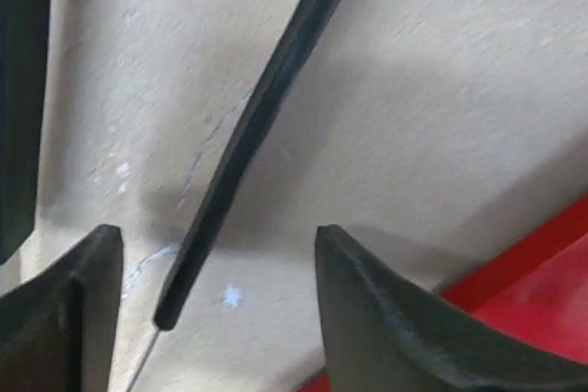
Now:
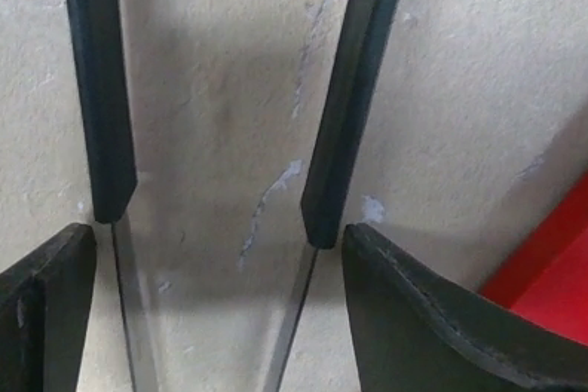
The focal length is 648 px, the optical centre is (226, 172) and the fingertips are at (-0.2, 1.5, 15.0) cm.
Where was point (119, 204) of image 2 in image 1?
[10, 245]
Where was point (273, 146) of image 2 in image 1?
[157, 226]
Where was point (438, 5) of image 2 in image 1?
[316, 148]
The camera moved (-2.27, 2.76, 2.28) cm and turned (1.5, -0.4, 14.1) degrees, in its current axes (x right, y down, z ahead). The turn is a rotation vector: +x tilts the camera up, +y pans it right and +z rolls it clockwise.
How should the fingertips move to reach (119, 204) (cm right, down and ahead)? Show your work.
Same point in image 1: (10, 245)
Lens distortion: small
With the camera's turn undone = (10, 245) rotated by (-1.5, 0.4, -14.1) degrees = (40, 312)
Parallax in y = 312 - 204 = 108 px
Pixels from centre = 312 - 172 = 140 px
Depth = (focal length × move down - pixels from centre × move ahead) / parallax = (648 × 2.76 - 140 × 2.28) / 108 = (1788.48 - 319.2) / 108 = 1469.28 / 108 = 13.6 cm
Right of the camera = (x - centre x) × depth / focal length = (119 - 226) × 13.6 / 648 = -2.2 cm
Down from the camera = (y - centre y) × depth / focal length = (204 - 172) × 13.6 / 648 = 0.7 cm
Offset = (right, down, depth) - fingertips = (-2.2, 0.7, 13.6) - (-0.2, 1.5, 15.0) = (-2.0, -0.8, -1.4) cm
Is that point where the fingertips would close? maybe
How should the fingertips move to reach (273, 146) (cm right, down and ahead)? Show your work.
Same point in image 1: (157, 226)
Lens distortion: small
With the camera's turn undone = (157, 226) rotated by (-1.5, 0.4, -14.1) degrees = (179, 258)
Parallax in y = 258 - 146 = 112 px
Pixels from centre = 258 - 172 = 86 px
Depth = (focal length × move down - pixels from centre × move ahead) / parallax = (648 × 2.76 - 86 × 2.28) / 112 = (1788.48 - 196.08) / 112 = 1592.4 / 112 = 14.2 cm
Right of the camera = (x - centre x) × depth / focal length = (273 - 226) × 14.2 / 648 = 1.0 cm
Down from the camera = (y - centre y) × depth / focal length = (146 - 172) × 14.2 / 648 = -0.6 cm
Offset = (right, down, depth) - fingertips = (1.0, -0.6, 14.2) - (-0.2, 1.5, 15.0) = (1.2, -2.1, -0.8) cm
Is that point where the fingertips would close? no
